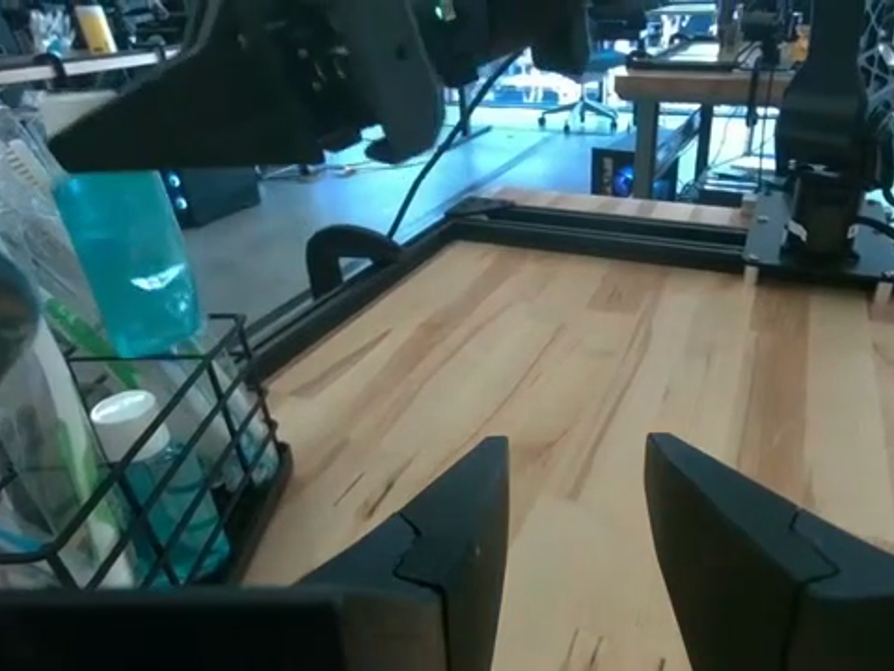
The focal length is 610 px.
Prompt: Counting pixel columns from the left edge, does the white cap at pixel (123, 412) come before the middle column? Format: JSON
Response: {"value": "yes"}

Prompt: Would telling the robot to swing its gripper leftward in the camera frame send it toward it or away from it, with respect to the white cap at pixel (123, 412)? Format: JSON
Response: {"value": "toward it"}

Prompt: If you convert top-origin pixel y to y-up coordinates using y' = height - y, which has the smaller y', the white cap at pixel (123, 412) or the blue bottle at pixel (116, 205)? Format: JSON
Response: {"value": "the white cap"}

